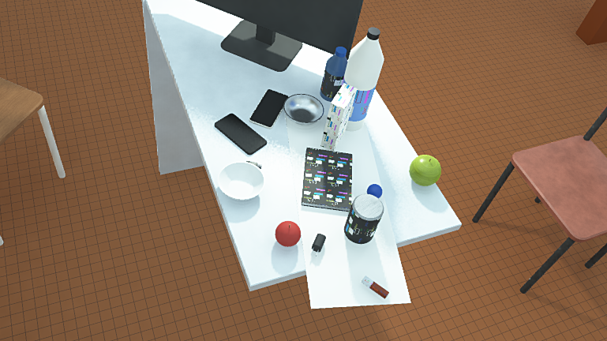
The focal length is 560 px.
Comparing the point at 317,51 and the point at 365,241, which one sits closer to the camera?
the point at 365,241

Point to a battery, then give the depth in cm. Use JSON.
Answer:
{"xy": [375, 287], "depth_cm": 125.1}

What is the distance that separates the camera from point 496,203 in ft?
8.81

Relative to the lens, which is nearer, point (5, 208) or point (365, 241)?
point (365, 241)

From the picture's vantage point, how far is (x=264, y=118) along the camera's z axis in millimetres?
1544

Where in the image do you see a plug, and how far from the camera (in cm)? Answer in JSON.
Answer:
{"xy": [318, 243], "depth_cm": 129.2}

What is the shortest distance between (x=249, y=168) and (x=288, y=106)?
0.849 ft

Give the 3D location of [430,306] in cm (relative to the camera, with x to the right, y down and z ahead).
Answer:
(52.2, 56.0, 229.0)

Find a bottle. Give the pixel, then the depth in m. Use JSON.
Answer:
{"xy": [334, 74], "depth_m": 1.555}

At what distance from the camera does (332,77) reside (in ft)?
5.13

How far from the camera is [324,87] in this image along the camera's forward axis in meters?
1.61

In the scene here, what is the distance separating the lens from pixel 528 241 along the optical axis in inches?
101.03

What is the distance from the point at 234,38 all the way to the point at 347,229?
758 mm

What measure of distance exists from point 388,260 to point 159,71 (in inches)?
47.01

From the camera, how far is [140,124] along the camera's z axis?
2693 millimetres

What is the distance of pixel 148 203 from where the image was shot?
2421mm

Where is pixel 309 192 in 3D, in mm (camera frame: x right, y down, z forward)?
(16, 56, 1396)

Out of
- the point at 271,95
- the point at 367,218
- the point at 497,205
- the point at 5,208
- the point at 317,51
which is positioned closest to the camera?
the point at 367,218

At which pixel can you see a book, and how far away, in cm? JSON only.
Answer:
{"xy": [327, 180], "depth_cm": 142.9}

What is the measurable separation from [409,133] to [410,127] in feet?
0.15

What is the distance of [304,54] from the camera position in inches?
69.03
